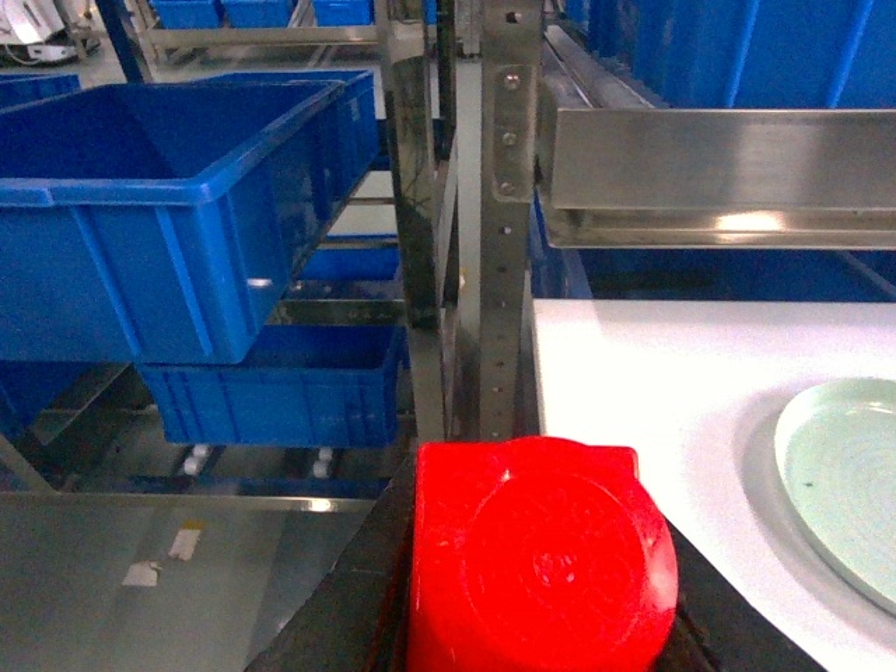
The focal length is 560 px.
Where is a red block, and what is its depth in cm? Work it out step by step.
Location: (539, 560)
Opposite edges: (413, 553), (675, 553)
Span in the image = 675 - 413 = 262 px
Physical span ≈ 3.2 cm
Distance from the camera = focal length × physical span / span in the image = 560 × 3.2 / 262 = 6.8 cm
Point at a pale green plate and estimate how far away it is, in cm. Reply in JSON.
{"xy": [847, 475], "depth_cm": 35.6}
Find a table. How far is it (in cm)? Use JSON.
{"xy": [658, 378], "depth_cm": 43.0}
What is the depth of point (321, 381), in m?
0.894
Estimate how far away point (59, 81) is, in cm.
108.5
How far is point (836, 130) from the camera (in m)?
0.371
